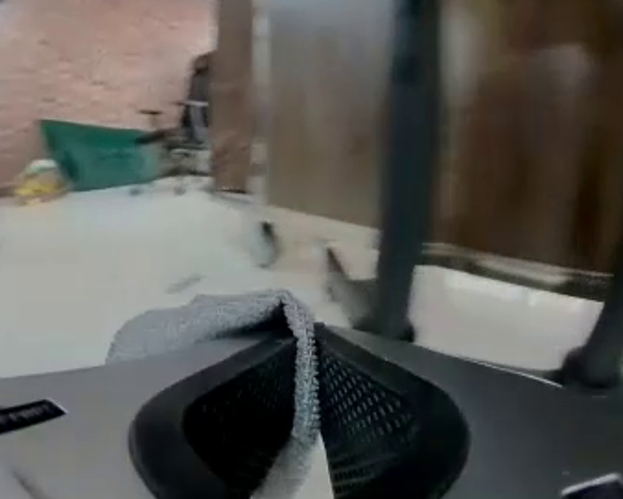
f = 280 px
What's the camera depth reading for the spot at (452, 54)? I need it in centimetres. 25.0 centimeters
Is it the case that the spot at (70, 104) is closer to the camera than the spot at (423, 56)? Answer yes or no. no
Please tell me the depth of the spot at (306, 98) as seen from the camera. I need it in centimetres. 41.8 centimeters
